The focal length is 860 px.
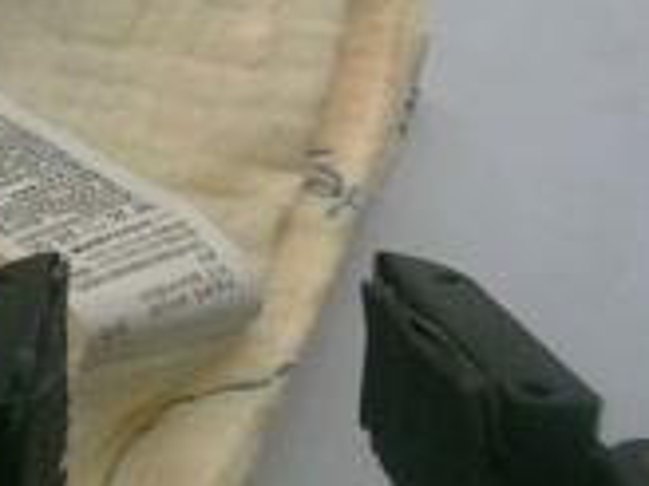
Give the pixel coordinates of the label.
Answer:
(41, 187)

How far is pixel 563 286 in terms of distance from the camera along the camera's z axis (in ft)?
0.573

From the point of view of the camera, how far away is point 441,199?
0.186 meters

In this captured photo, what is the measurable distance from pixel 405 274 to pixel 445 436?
0.075 feet

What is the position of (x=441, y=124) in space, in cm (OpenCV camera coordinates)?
(2.4, -2.6, 20.0)

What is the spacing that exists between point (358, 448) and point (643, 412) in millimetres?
49

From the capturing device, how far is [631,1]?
0.234 meters

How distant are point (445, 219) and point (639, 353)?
0.043 m

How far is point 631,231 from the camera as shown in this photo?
0.606ft

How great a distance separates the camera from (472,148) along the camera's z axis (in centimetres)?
19.6

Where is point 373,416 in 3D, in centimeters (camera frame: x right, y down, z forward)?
(0.5, 1.9, 9.8)

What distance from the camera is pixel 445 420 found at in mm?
82

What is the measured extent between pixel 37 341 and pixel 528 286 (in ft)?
0.377

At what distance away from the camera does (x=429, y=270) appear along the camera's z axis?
10.1 centimetres

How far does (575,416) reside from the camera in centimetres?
7.6
